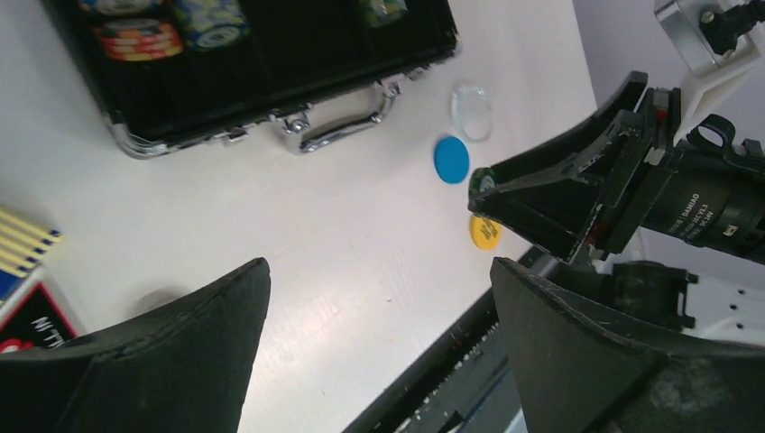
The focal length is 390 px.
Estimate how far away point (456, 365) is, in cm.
40.8
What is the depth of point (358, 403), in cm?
33.5
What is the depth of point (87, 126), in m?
0.225
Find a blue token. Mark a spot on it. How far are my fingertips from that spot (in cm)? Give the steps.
Where the fingertips would meet: at (380, 264), depth ~ 14.9 cm
Blue token: at (453, 158), depth ~ 41.2 cm
Forward = object depth - fingertip depth = 41.2 - 14.9 = 26.3 cm
Right of the fingertips ~ 7.5 cm
Down from the fingertips ~ -8.1 cm
Straight-line distance = sqrt(forward**2 + right**2 + down**2) = sqrt(26.3**2 + 7.5**2 + (-8.1)**2) = 28.5 cm
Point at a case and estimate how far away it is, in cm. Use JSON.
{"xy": [187, 99], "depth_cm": 22.9}
